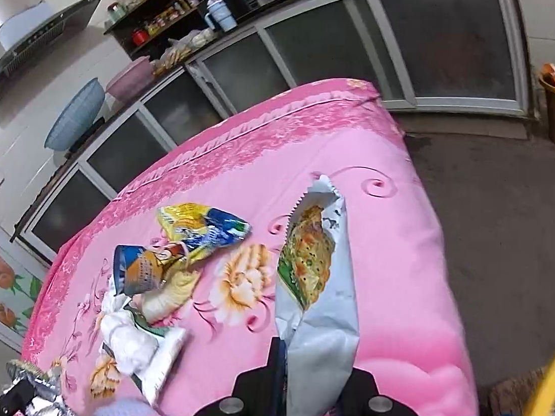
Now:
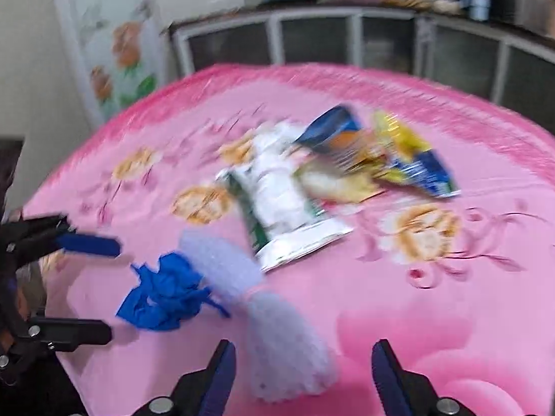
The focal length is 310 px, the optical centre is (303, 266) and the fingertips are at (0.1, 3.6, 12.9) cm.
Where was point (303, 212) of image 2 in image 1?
[146, 345]
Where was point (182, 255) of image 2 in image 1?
out of view
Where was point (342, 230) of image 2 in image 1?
[178, 335]
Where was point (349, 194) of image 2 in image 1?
[177, 298]
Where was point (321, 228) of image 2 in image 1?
[166, 345]
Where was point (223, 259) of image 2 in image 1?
out of view
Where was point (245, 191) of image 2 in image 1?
[113, 355]
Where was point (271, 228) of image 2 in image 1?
[136, 372]
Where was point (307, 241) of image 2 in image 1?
[163, 362]
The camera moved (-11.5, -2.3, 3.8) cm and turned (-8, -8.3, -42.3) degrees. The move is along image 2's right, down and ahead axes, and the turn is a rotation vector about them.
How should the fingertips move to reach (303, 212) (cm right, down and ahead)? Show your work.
Same point in image 1: (146, 345)
Lens distortion: too large to triangulate
Estimated depth ~ 25.2 cm
Right of the camera = (x - centre x) * depth / focal length = (303 - 303) * 25.2 / 310 = 0.0 cm
Down from the camera = (y - centre y) * depth / focal length = (212 - 266) * 25.2 / 310 = -4.4 cm
From the fingertips = (right, down, depth) - fingertips = (0.0, -4.4, 25.2) - (0.1, 3.6, 12.9) = (-0.1, -8.0, 12.3) cm
Between the fingers? no
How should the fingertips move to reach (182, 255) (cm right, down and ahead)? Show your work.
Same point in image 1: out of view, so can't triangulate
Estimated depth ~ 21.7 cm
Right of the camera ~ -8.9 cm
Down from the camera ~ -0.8 cm
From the fingertips = (right, down, depth) - fingertips = (-8.9, -0.8, 21.7) - (0.1, 3.6, 12.9) = (-9.0, -4.4, 8.8) cm
Between the fingers? no
